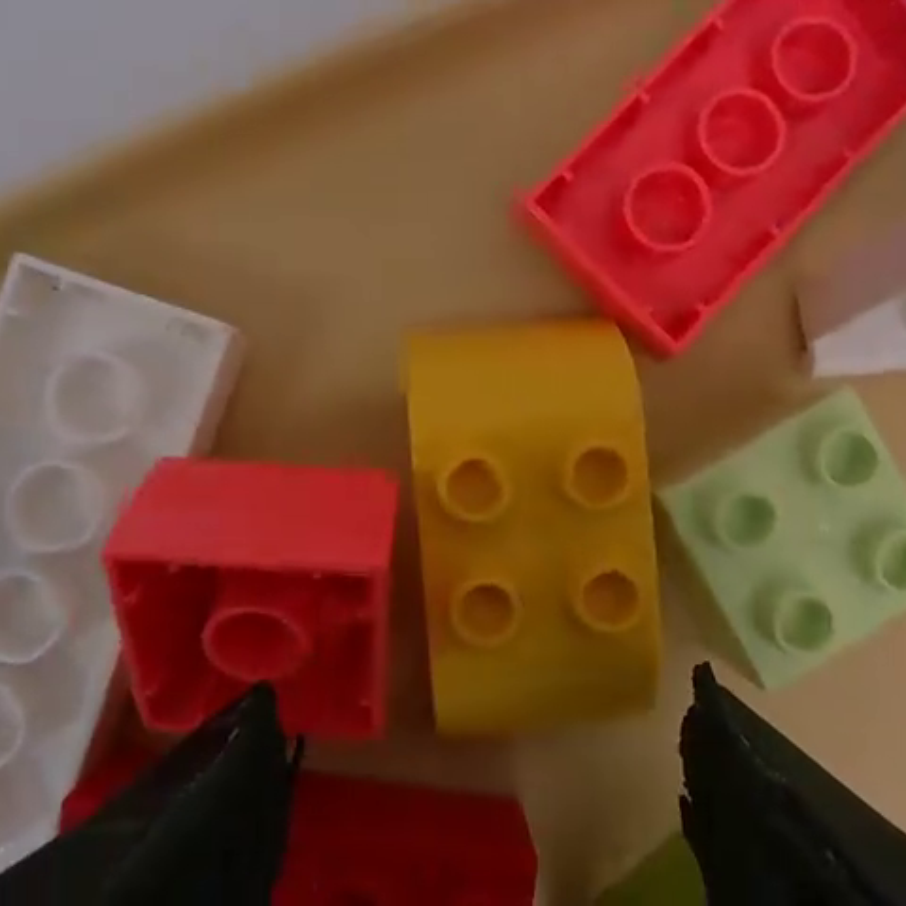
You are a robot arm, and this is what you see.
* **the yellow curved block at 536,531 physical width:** 31 mm
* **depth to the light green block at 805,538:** 101 mm
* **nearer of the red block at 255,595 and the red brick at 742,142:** the red block
